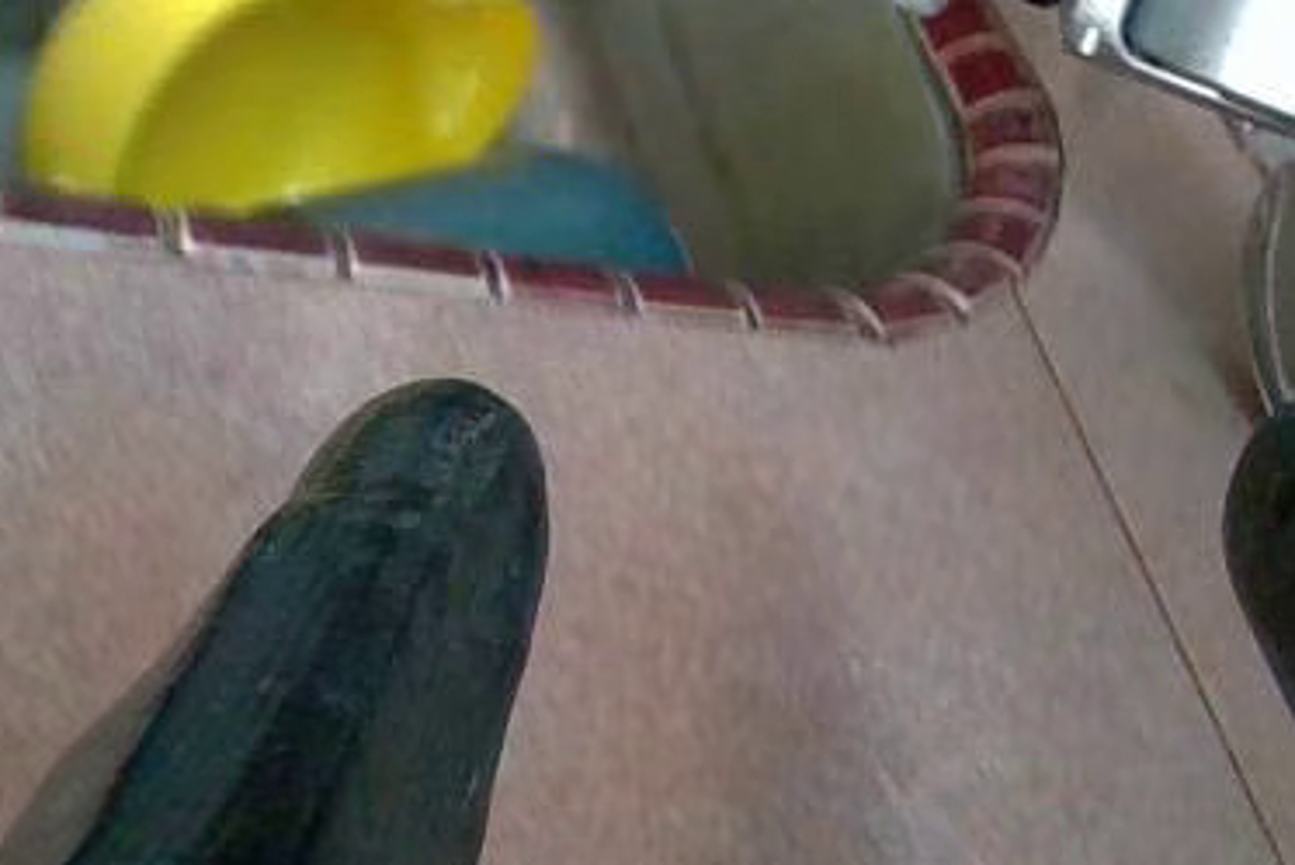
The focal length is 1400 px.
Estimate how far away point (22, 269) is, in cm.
14.3
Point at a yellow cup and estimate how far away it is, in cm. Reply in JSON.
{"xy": [251, 64], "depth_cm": 29.3}
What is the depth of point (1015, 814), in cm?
16.5
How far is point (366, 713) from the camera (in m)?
0.065
